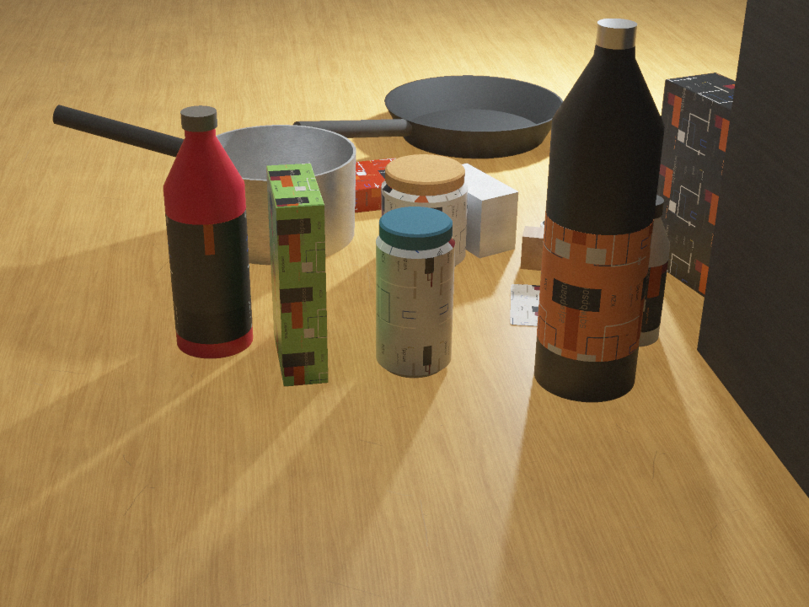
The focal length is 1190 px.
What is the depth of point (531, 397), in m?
1.010
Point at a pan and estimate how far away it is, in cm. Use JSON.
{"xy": [461, 112], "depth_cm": 166.7}
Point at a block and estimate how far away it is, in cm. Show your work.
Position in the image: (532, 248)
Endpoints: (530, 269), (533, 227)
Size in pixels = sqrt((533 - 530)**2 + (269 - 227)**2) = 42 px
Real size ~ 4.3 cm
Depth = focal length * real size / size in pixels = 1190 * 4.3 / 42 = 121.8 cm
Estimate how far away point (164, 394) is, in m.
1.007
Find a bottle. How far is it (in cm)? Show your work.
Position in the image: (598, 224)
Endpoints: (583, 402), (617, 19)
Size in pixels = sqrt((617 - 583)**2 + (402 - 19)**2) = 385 px
Real size ~ 31.6 cm
Depth = focal length * real size / size in pixels = 1190 * 31.6 / 385 = 97.7 cm
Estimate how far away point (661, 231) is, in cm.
105.0
